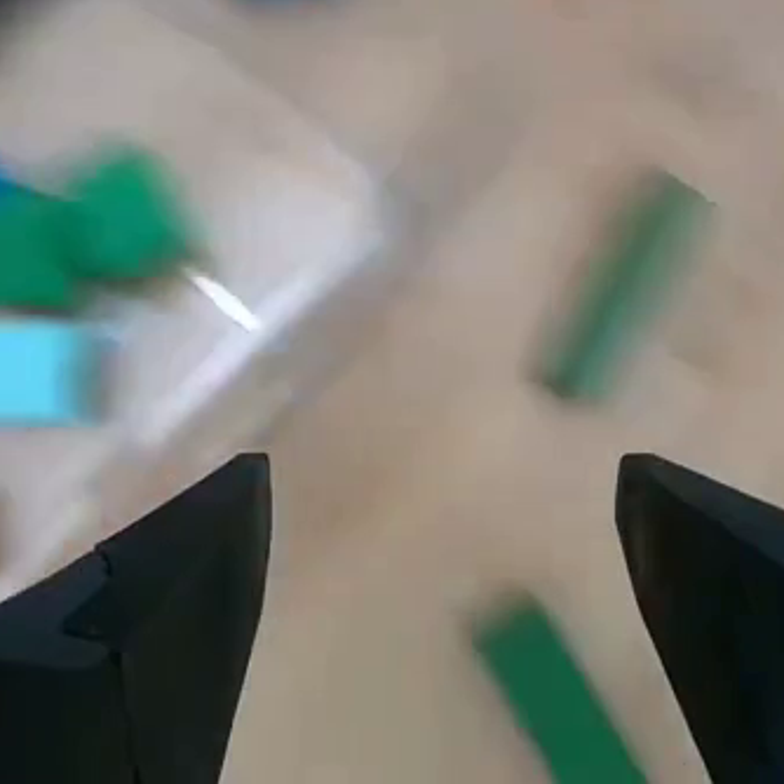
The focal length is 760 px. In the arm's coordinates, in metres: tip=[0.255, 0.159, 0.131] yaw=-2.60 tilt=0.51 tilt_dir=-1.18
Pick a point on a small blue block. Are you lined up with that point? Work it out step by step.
Small blue block: pixel (26, 365)
Where the gripper would land: (369, 495)
Gap right in the picture: about -0.102 m
Gap up in the picture: about 0.038 m
Picture right, in the arm's axes = (cos(yaw), sin(yaw)) = (cos(-2.60), sin(-2.60)) = (-0.857, -0.516)
Picture up, in the arm's axes = (-sin(yaw), cos(yaw)) = (0.516, -0.857)
Move = gap right * picture right + gap up * picture up = -0.102 * (-0.857, -0.516) + 0.038 * (0.516, -0.857) = (0.107, 0.020) m
Target = tip + move = (0.255, 0.159) + (0.107, 0.020) = (0.362, 0.179) m
Length of the move = sqrt(0.107^2 + 0.020^2) = 0.109 m
Lined up (within 0.02 m)? 0.109 >= 0.02, so no
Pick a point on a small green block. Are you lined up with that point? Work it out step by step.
Small green block: pixel (132, 231)
Where the gripper would land: (369, 495)
Gap right in the picture: about -0.072 m
Gap up in the picture: about 0.078 m
Picture right, in the arm's axes = (cos(yaw), sin(yaw)) = (cos(-2.60), sin(-2.60)) = (-0.857, -0.516)
Picture up, in the arm's axes = (-sin(yaw), cos(yaw)) = (0.516, -0.857)
Move = gap right * picture right + gap up * picture up = -0.072 * (-0.857, -0.516) + 0.078 * (0.516, -0.857) = (0.102, -0.030) m
Target = tip + move = (0.255, 0.159) + (0.102, -0.030) = (0.357, 0.129) m
Length of the move = sqrt(0.102^2 + (-0.030)^2) = 0.106 m
Lined up (within 0.02 m)? 0.106 >= 0.02, so no
